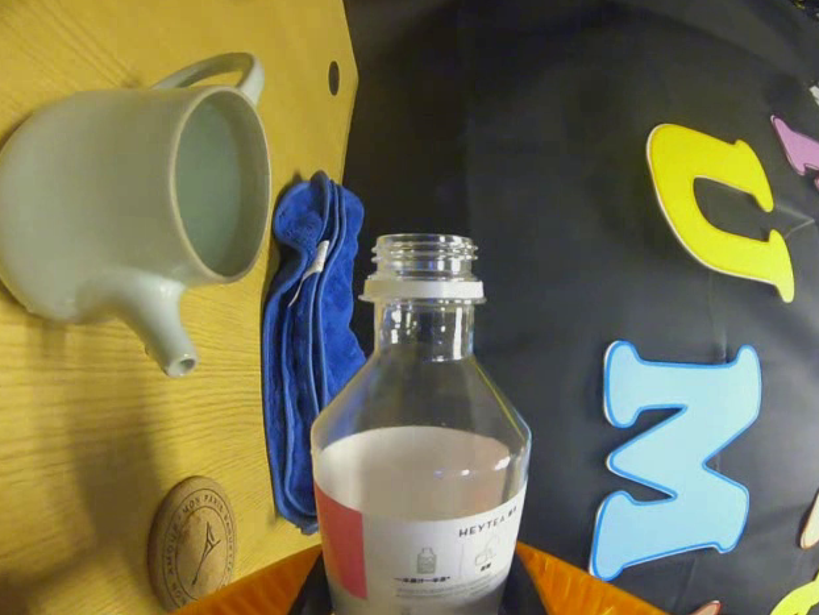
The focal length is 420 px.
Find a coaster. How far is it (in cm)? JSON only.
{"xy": [192, 534], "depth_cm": 18.9}
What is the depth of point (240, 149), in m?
0.136
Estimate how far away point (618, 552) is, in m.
0.488
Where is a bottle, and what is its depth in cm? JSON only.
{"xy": [420, 435], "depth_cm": 9.0}
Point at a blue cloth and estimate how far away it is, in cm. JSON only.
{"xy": [310, 345], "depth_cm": 31.4}
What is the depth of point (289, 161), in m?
0.354
